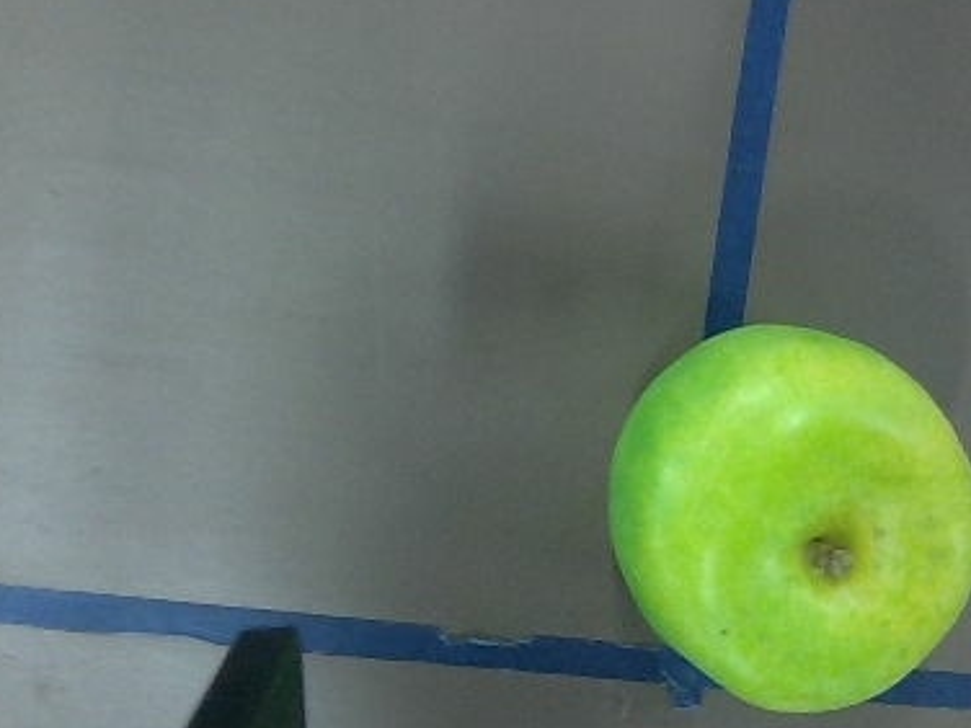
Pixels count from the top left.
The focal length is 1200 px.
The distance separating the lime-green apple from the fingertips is 3 inches.
